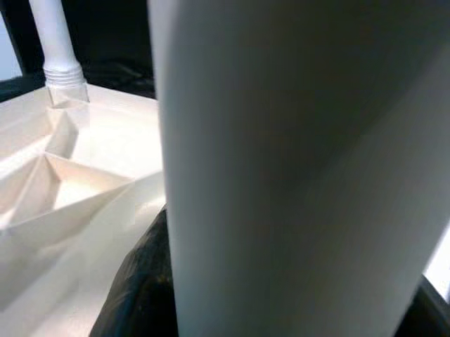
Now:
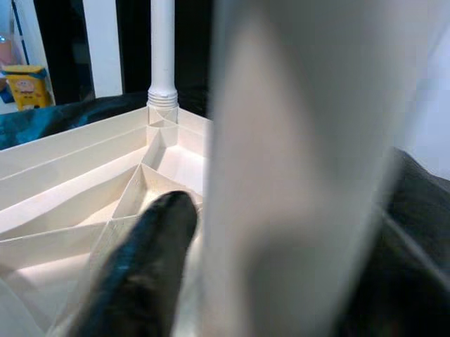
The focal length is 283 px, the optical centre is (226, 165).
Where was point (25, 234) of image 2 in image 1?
out of view
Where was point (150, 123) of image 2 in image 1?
[52, 106]
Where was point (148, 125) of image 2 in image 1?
[50, 108]
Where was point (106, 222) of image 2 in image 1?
[3, 231]
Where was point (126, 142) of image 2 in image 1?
[25, 131]
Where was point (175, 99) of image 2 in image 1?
[80, 74]
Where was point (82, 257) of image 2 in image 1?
out of view
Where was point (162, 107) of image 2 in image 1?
[65, 85]
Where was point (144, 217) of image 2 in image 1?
on the gripper
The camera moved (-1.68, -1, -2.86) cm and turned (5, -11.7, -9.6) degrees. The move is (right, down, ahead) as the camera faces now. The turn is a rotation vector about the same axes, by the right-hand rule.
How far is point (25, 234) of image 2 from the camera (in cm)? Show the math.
Match in image 1: out of view, so can't triangulate
Estimated depth ≈ 25.9 cm
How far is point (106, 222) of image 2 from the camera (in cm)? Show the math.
Match in image 1: (3, 231)
Lens distortion: small
Without the rotation = (3, 231) rotated by (-5, 11.7, 9.6) degrees = (73, 218)
Shift in x = 73 - 106 = -33 px
Pixels from centre = 73 - 226 = -153 px
Depth = (focal length · move right - pixels from centre · move ahead) / shift = (283 · (-1.68) - (-153) · (-2.86)) / (-33) = (-475.44 - 437.58) / (-33) = -913.02 / (-33) = 27.7 cm
